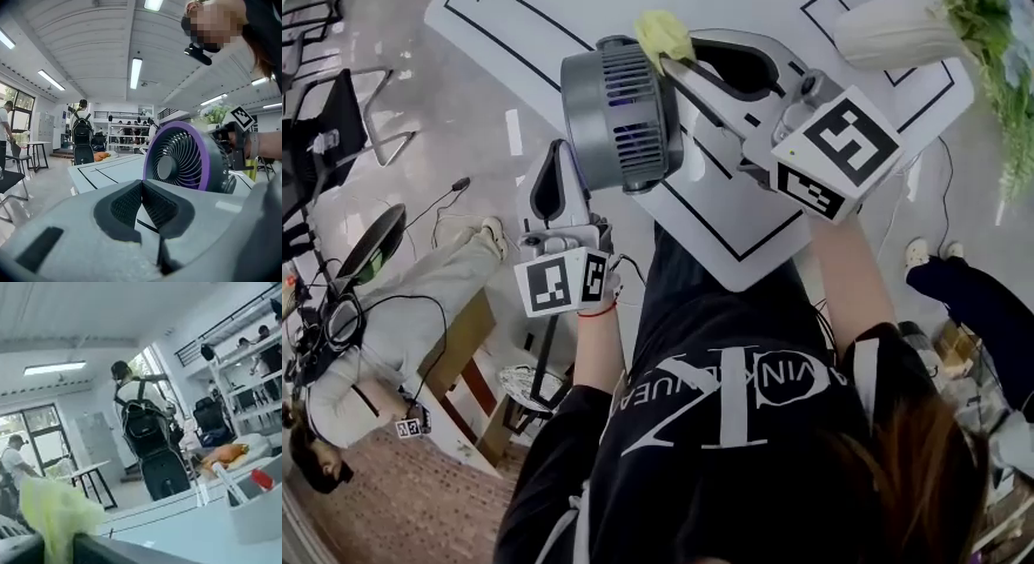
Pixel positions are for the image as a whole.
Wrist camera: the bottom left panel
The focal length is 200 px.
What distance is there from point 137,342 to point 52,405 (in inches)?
96.27

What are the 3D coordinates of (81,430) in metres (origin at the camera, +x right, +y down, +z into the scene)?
(-1.300, 0.156, 4.275)

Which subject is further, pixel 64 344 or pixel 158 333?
pixel 158 333

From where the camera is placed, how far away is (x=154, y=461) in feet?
5.12

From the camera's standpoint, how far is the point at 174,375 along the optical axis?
311.96 inches

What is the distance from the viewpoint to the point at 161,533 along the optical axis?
0.39 meters

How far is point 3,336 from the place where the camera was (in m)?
2.12

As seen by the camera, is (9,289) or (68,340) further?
(68,340)

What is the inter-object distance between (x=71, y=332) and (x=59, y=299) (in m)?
0.80

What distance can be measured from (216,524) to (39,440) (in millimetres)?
4385

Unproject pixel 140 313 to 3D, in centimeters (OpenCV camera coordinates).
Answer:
(8.8, -191.6, 339.5)

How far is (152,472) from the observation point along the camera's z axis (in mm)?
1565

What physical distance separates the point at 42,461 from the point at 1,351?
103.39 inches

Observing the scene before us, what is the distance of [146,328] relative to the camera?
403.0 cm

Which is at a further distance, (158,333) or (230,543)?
(158,333)

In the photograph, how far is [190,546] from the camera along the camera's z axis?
1.047ft

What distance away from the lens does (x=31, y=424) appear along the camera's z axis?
3.99 m
